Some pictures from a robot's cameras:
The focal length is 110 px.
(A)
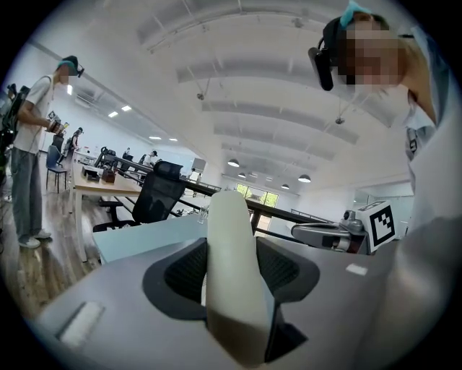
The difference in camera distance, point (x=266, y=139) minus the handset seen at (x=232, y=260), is 4.10 meters.
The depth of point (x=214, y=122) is 4.31 meters.
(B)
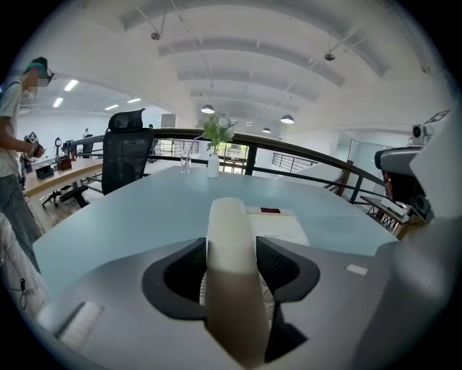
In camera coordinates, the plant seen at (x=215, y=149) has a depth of 0.55 meters.
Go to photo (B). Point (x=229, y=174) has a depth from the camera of 0.68 meters.
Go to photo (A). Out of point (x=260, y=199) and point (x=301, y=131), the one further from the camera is point (x=260, y=199).
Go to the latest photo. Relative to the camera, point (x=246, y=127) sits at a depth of 5.71 meters.
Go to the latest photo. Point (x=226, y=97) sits 4.18 meters from the camera.
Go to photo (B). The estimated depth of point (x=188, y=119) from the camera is 5.06 meters.
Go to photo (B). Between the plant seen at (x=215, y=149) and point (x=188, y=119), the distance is 5.93 meters.
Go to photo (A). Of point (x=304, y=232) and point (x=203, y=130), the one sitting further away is point (x=203, y=130).
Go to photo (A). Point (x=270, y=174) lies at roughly 5.95 meters from the camera.
